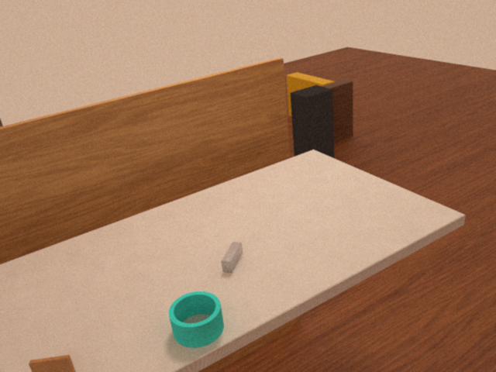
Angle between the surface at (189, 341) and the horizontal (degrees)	90
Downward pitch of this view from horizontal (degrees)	27
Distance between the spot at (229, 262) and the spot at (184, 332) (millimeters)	214
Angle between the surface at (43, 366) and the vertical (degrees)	0
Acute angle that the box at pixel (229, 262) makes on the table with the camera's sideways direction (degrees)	72
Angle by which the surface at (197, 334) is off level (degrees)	90
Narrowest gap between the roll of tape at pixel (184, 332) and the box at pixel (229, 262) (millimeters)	120
